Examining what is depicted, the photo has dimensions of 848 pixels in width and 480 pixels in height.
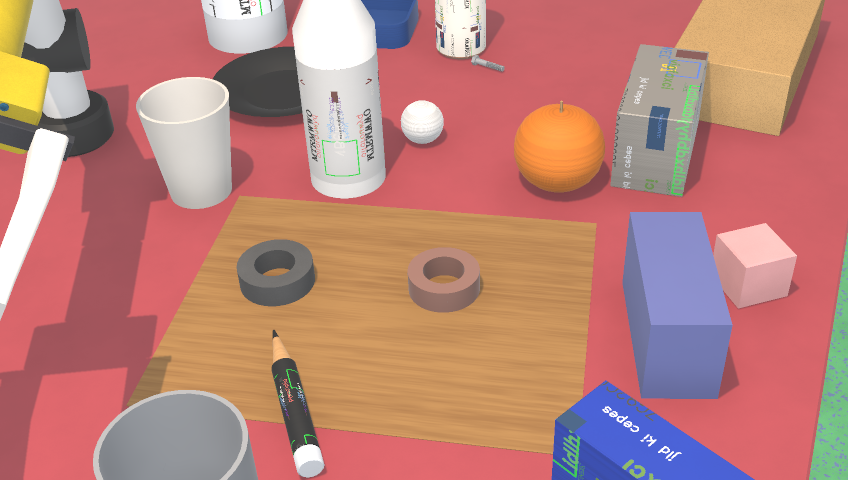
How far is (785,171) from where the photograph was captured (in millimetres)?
912

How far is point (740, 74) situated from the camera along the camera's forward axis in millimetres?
937

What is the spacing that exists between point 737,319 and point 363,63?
13.83 inches

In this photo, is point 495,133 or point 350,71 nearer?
point 350,71

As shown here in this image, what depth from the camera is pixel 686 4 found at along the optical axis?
1.177 metres

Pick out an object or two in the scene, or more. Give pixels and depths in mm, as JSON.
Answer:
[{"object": "marker", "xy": [295, 412], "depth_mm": 685}, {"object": "box", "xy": [658, 120], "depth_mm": 850}]

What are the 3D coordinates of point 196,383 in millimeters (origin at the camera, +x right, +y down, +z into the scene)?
(-161, 102, 734)

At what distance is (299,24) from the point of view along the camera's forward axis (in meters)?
0.824

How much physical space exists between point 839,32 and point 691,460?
2.638 ft

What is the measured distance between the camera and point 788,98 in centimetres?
94.9

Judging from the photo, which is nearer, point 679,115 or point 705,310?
point 705,310

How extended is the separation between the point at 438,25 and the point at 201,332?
461 mm

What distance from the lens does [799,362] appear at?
0.729 m

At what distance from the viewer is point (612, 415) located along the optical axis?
0.472 meters

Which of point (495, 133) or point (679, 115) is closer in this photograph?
point (679, 115)

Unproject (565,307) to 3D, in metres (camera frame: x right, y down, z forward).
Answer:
(0.107, 0.051, 0.782)

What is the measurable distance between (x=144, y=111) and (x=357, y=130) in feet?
0.590

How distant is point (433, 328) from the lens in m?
0.769
